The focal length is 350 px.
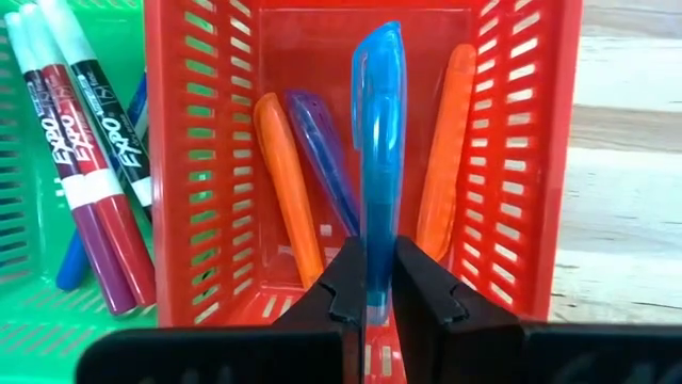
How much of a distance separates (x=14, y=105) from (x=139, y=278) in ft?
0.334

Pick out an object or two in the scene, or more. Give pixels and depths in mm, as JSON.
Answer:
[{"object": "red basket", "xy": [533, 160], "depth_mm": 96}, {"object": "blue marker", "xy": [377, 127], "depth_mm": 78}]

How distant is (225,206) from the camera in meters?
0.132

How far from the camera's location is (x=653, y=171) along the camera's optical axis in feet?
0.463

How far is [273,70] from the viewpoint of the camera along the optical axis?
14.7 cm

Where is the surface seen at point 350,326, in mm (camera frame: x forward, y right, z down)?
(58, 0, 22)

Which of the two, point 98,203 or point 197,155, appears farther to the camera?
point 98,203

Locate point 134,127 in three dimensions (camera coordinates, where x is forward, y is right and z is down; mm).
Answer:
(146, -91, -28)

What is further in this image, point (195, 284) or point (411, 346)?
point (195, 284)

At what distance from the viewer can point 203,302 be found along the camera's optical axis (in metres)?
0.121

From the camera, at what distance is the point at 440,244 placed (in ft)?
0.466

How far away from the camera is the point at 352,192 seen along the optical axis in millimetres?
145

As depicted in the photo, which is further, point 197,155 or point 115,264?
point 115,264

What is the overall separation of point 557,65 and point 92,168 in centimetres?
16.8

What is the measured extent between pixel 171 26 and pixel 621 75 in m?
0.166

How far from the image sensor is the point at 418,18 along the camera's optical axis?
0.139 meters

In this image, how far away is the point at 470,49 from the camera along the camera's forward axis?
0.437 ft

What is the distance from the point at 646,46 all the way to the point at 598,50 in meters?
0.017
